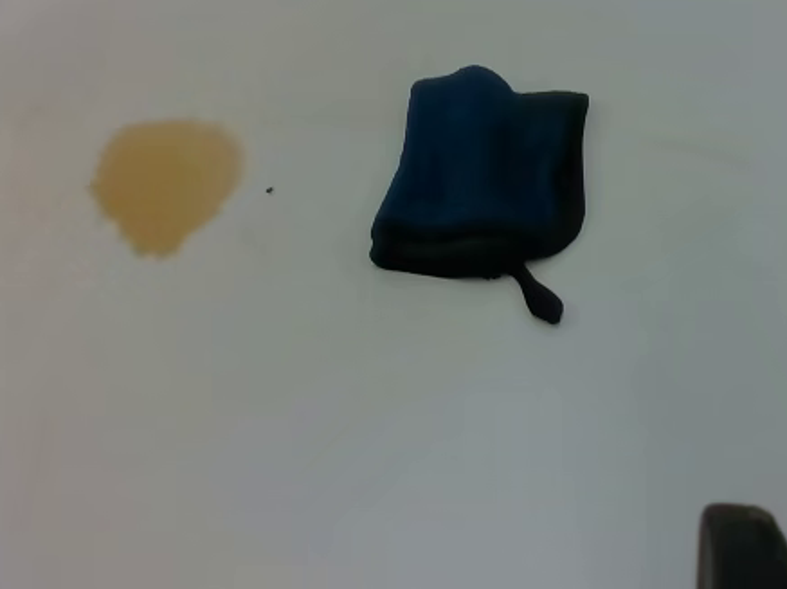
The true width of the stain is 8.0 centimeters.
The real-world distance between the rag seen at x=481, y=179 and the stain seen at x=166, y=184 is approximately 17.8 centimeters.
